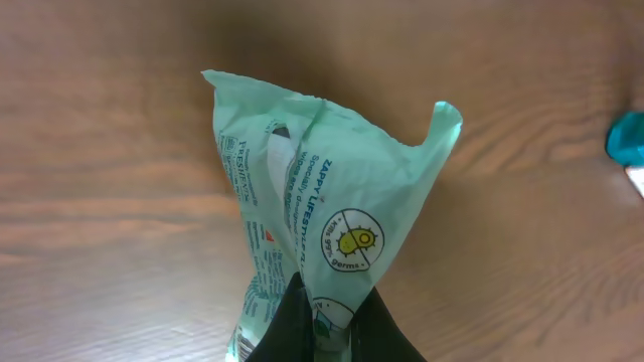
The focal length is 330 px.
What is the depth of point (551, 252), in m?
0.34
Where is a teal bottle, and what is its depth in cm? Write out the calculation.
Pixel: (625, 142)
Endpoints: (624, 116), (624, 165)
Span in the image = 165 - 116 = 49 px
Real span ≈ 6.2 cm
Distance from the camera = focal length × real span / span in the image = 330 × 6.2 / 49 = 41.8 cm
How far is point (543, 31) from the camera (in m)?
0.38
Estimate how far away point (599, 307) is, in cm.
35.8
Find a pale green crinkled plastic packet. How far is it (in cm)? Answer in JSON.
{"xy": [332, 182], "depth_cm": 6.5}
